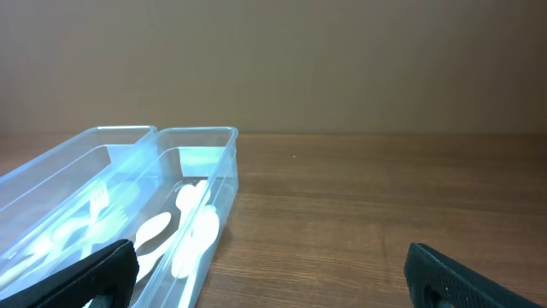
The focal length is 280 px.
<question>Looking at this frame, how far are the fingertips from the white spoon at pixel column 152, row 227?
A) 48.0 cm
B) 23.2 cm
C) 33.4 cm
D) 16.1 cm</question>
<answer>C) 33.4 cm</answer>
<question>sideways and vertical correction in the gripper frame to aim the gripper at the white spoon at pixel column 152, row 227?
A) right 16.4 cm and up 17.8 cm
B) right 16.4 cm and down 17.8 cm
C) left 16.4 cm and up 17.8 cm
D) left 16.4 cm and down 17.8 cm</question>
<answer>D) left 16.4 cm and down 17.8 cm</answer>
